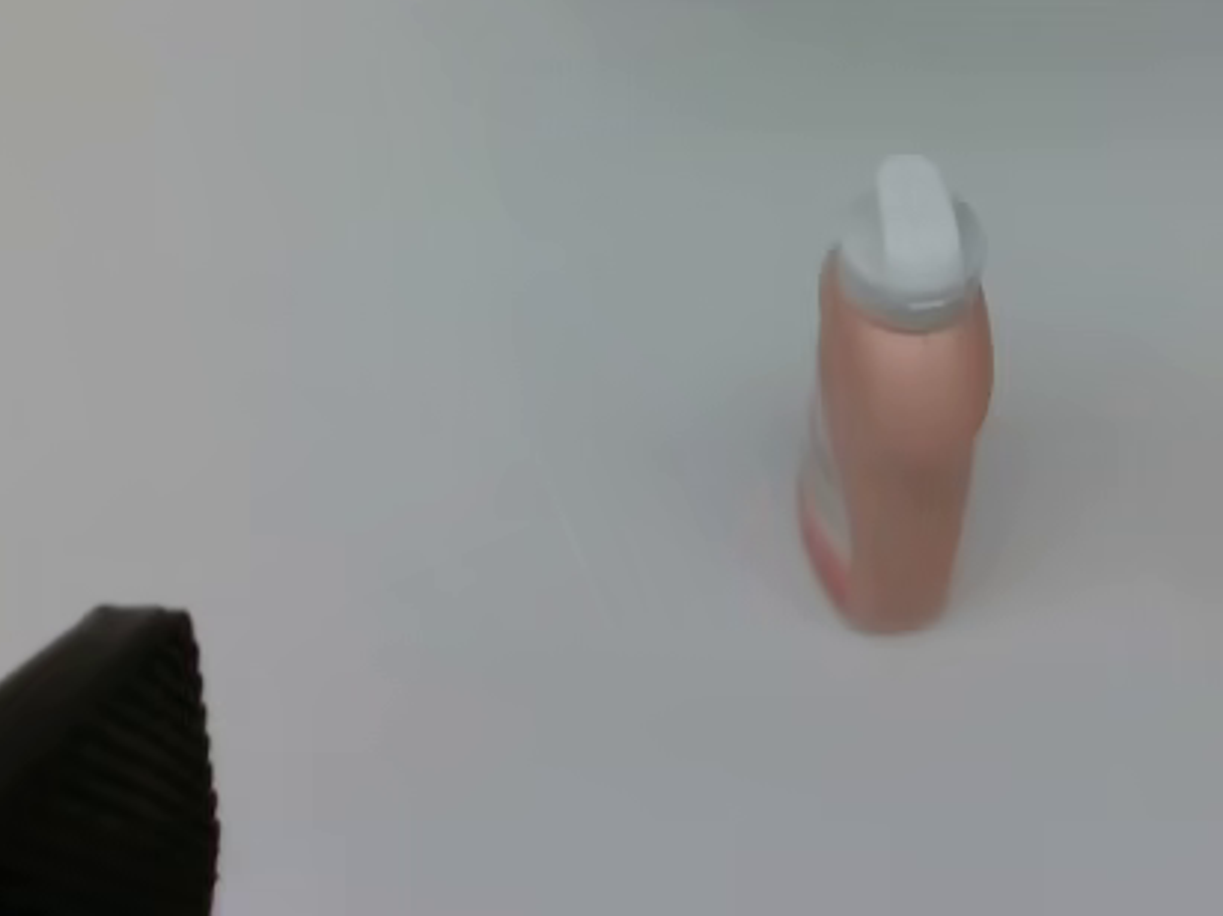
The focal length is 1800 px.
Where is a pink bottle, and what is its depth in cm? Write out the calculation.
Pixel: (900, 408)
Opposite edges: (820, 387), (985, 404)
Span in the image = √((985 - 820)² + (404 - 387)²) = 166 px
Actual span ≈ 3.3 cm
Depth = focal length · actual span / span in the image = 1800 · 3.3 / 166 = 35.8 cm
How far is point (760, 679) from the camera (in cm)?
39.5
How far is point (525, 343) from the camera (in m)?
0.45
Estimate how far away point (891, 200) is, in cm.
33.6
